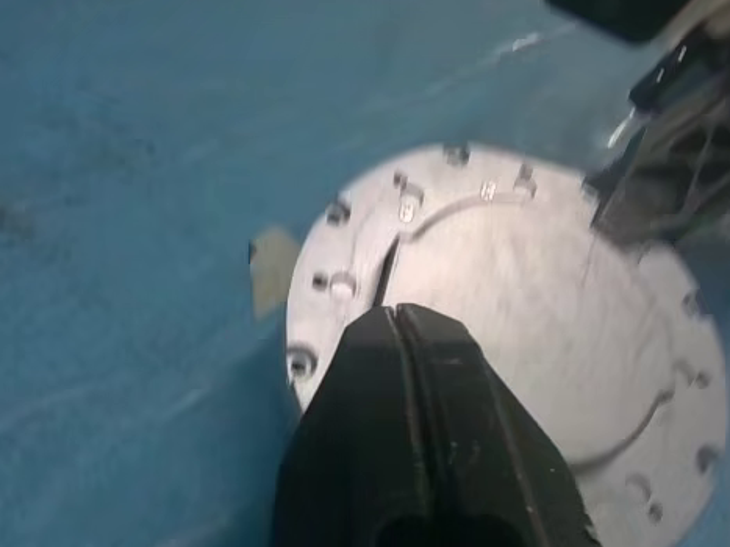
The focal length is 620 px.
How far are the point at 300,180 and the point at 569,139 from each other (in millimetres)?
121

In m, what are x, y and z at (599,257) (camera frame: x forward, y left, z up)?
(0.138, -0.051, 0.004)

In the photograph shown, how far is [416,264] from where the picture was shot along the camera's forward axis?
0.429 ft

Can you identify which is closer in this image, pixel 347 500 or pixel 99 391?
pixel 347 500

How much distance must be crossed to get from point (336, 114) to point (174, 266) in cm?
10.1

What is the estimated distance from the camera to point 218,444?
143 mm

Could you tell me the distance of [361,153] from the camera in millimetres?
229

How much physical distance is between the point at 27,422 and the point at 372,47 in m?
0.22

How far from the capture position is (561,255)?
0.14m

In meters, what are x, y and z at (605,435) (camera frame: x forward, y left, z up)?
(0.123, -0.047, -0.032)

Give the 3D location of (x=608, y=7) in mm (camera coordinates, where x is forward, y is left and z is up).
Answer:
(184, -72, 79)

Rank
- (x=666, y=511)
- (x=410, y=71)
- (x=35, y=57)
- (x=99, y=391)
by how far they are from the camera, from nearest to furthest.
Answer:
(x=666, y=511) → (x=99, y=391) → (x=35, y=57) → (x=410, y=71)

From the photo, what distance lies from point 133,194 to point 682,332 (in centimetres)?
15.8

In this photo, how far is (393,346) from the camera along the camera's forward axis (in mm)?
81

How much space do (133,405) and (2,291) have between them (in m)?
0.05

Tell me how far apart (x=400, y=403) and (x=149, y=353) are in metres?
0.10

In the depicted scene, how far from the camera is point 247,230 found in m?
0.19

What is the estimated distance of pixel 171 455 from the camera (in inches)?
5.47

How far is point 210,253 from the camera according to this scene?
7.18 inches

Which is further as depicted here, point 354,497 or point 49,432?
point 49,432

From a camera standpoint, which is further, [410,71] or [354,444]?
[410,71]

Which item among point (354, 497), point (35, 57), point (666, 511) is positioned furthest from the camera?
point (35, 57)

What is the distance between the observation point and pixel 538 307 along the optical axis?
0.431ft
